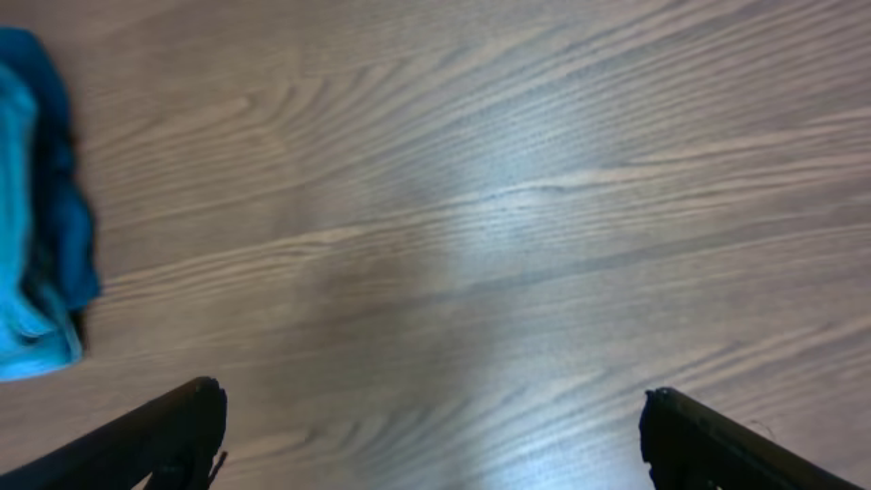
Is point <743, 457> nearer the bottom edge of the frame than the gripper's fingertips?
yes
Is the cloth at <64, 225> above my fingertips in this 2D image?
yes
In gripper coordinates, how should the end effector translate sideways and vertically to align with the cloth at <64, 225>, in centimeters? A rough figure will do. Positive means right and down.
-29, 7
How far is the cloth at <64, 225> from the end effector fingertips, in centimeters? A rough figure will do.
39
